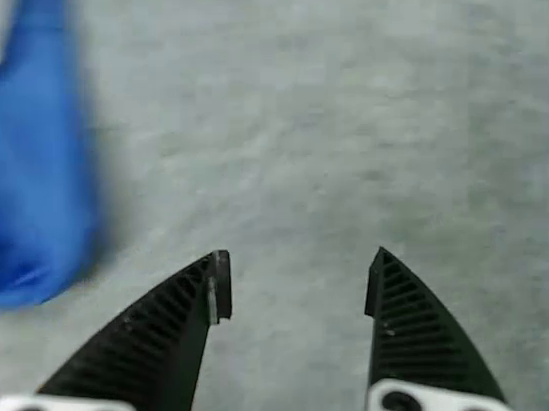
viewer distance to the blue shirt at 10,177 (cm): 16.3
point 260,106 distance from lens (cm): 18.2
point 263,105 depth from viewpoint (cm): 18.2
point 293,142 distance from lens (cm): 18.5
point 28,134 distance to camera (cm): 16.4
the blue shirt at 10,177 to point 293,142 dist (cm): 10.8
